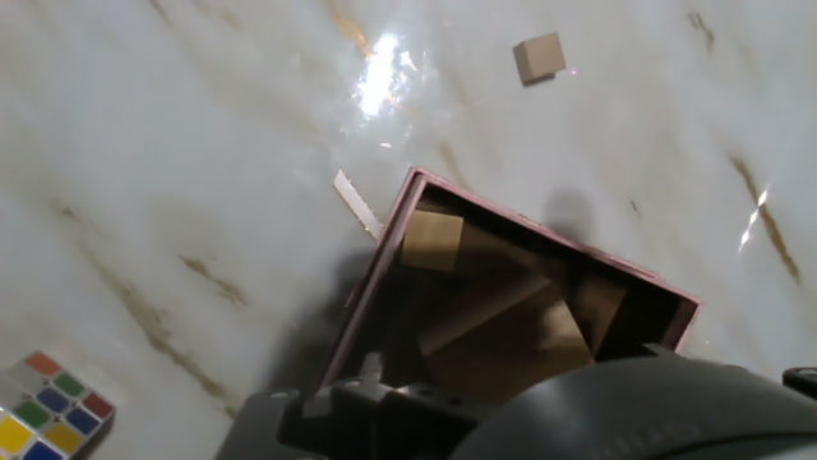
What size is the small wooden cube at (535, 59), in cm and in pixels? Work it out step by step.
True size ≈ 2.5 cm
Endpoints: (517, 65), (562, 52)
Size in the image = √((562 - 517)² + (65 - 52)²) = 47 px
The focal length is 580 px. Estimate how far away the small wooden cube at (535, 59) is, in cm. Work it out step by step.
Distance = focal length × true size / size in the image = 580 × 2.5 / 47 = 30.9 cm
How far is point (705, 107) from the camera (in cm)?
33.8
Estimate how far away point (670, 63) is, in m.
0.33
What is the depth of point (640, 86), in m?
0.33
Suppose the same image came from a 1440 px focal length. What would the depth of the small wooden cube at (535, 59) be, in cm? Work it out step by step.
Distance = focal length × true size / size in the image = 1440 × 2.5 / 47 = 76.6 cm
